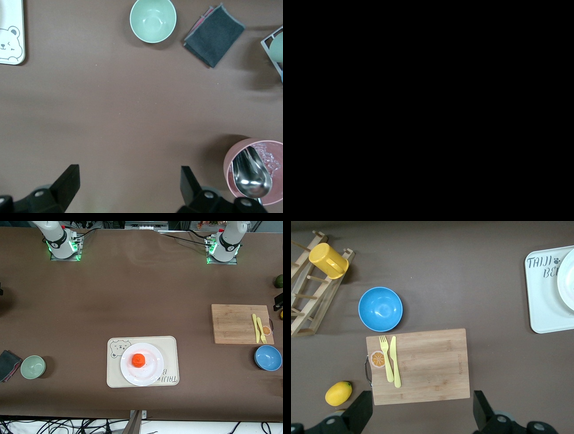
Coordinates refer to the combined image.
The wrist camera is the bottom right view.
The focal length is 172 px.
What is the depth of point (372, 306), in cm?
54.6
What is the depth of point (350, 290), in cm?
56.3
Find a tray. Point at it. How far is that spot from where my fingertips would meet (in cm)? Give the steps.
Where the fingertips would meet: at (423, 394), depth ≈ 16.4 cm
Tray: at (547, 305), depth ≈ 56.5 cm
Forward = object depth − fingertip depth = 56.5 − 16.4 = 40.1 cm
Right of the fingertips ≈ 38.9 cm
Down from the fingertips ≈ -14.1 cm
Total distance = √(forward² + right² + down²) = √(40.1² + 38.9² + (-14.1)²) = 57.6 cm
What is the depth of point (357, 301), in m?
0.57
